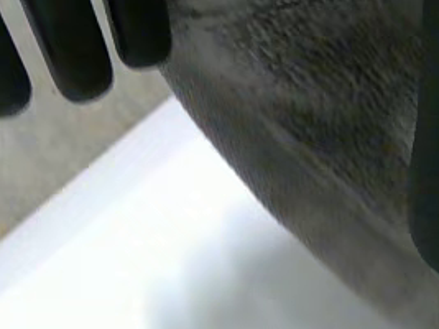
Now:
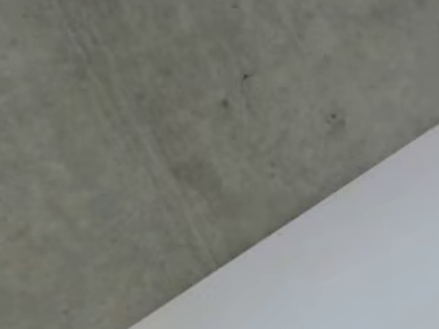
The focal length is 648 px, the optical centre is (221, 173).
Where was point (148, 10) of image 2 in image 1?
out of view
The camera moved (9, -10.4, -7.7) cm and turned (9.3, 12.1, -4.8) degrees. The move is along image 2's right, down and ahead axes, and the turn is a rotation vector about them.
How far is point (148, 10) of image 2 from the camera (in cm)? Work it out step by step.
Same point in image 1: out of view, so can't triangulate
Depth ≈ 65.7 cm
